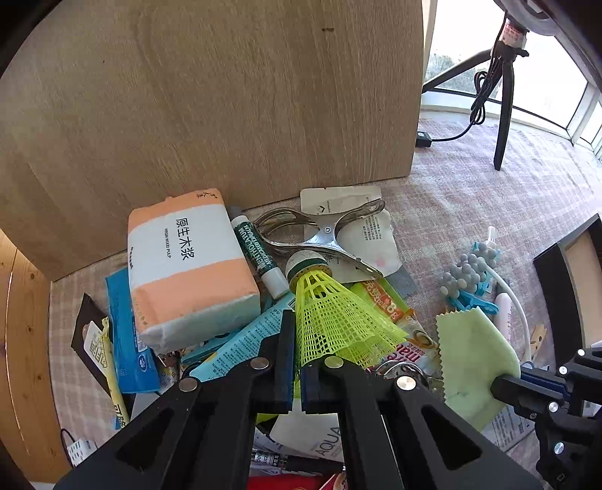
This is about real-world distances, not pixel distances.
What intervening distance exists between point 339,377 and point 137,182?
0.671ft

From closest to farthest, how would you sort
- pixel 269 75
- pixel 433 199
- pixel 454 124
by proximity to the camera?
pixel 269 75 → pixel 433 199 → pixel 454 124

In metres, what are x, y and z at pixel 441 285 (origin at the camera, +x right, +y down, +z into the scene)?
(0.113, 0.023, 0.156)

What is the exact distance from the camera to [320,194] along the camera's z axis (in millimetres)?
204

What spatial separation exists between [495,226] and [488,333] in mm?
160

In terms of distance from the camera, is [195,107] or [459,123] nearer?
[195,107]

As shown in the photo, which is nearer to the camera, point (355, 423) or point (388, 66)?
point (355, 423)

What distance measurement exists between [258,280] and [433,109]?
1.191 feet

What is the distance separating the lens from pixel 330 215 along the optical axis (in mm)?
174

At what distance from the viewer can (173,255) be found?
0.130 meters

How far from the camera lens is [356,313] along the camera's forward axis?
11.2 cm

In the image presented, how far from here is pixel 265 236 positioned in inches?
7.07

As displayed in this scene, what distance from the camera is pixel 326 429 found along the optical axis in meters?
0.100

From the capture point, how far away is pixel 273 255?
172mm

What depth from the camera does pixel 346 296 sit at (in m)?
0.120

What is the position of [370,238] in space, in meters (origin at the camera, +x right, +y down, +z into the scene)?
(0.057, -0.013, 0.173)

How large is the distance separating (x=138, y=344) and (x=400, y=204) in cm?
27.1

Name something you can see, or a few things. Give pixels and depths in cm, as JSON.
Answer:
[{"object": "silver clip", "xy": [320, 236], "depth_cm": 16.6}, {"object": "yellow shuttlecock", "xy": [335, 320], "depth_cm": 10.8}, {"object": "green lip balm", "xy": [256, 253], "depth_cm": 16.6}]
